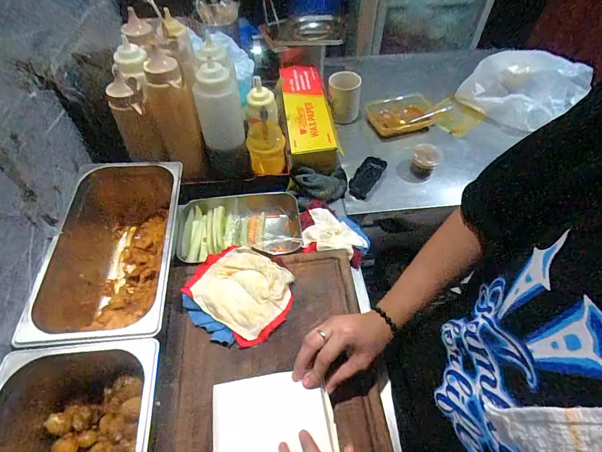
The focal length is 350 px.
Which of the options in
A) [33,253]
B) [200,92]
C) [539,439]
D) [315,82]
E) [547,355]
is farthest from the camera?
[315,82]

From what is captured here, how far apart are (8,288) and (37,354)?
0.090 metres

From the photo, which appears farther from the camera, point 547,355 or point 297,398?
point 297,398

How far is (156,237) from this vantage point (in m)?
0.664

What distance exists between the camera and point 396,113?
909mm

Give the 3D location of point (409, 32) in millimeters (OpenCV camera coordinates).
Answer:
(586, -1040, 1879)

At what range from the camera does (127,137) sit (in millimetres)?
649

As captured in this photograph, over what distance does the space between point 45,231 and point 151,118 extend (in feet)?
0.853

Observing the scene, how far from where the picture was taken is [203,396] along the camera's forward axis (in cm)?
48.9

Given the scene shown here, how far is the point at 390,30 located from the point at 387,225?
154.3cm

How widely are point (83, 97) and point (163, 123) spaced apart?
0.431 ft

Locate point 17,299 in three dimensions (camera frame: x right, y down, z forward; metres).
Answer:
(-0.352, 0.092, 0.431)

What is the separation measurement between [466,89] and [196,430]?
971 mm

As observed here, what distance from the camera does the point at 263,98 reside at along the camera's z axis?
0.688 m

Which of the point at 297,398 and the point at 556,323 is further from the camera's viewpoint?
the point at 297,398

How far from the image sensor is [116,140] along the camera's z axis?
65.0 centimetres

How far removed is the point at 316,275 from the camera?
1.951 feet

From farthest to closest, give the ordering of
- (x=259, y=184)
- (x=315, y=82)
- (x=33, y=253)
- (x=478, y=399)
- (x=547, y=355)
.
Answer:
1. (x=315, y=82)
2. (x=259, y=184)
3. (x=33, y=253)
4. (x=478, y=399)
5. (x=547, y=355)

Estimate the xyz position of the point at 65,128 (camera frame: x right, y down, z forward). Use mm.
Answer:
(-387, -160, 572)

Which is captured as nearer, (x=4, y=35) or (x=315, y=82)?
(x=4, y=35)

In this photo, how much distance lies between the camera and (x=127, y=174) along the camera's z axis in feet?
2.018

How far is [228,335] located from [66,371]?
212 millimetres

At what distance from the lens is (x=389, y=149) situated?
2.785ft
